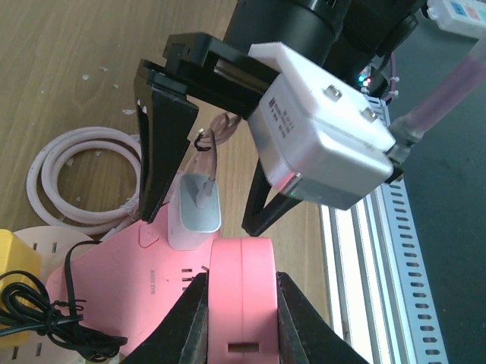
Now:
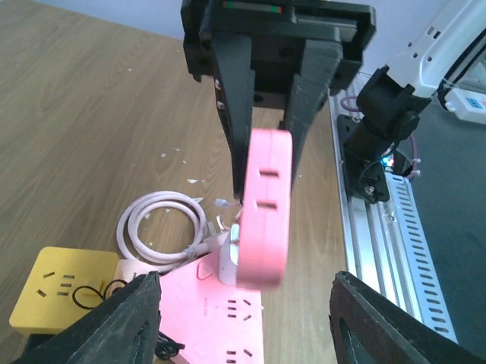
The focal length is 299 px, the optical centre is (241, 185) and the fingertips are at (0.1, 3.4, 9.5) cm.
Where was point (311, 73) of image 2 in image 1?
out of view
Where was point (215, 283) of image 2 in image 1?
[163, 250]
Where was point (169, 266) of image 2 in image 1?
[104, 227]
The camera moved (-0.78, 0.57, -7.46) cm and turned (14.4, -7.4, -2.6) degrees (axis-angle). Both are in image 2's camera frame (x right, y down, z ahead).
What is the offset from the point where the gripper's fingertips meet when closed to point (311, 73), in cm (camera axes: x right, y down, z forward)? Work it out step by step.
In image 1: out of view, so can't triangulate
Depth by eye ~ 14.4 cm
Right of the camera = (x - centre x) * depth / focal length = (311 - 241) * 14.4 / 299 = 3.4 cm
Down from the camera = (y - centre y) * depth / focal length = (73 - 185) * 14.4 / 299 = -5.4 cm
From the fingertips = (right, down, depth) - fingertips = (3.4, -5.4, 14.4) - (0.1, 3.4, 9.5) = (3.3, -8.8, 4.9) cm
Between the fingers? no
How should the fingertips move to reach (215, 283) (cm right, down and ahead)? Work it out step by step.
In image 1: (163, 250)
Lens distortion: small
Without the rotation = (163, 250) rotated by (-14.4, 7.4, 2.6) degrees = (193, 329)
Disparity in y = 329 - 283 = 46 px
Pixels from centre = 329 - 185 = 144 px
Depth = (focal length * move down - pixels from centre * move ahead) / disparity = (299 * 0.57 - 144 * (-7.46)) / 46 = (170.43 - (-1074.24)) / 46 = 1244.67 / 46 = 27.1 cm
Right of the camera ~ -2.4 cm
Down from the camera ~ 9.0 cm
From the fingertips = (right, down, depth) - fingertips = (-2.4, 9.0, 27.1) - (0.1, 3.4, 9.5) = (-2.5, 5.6, 17.6) cm
Between the fingers? no
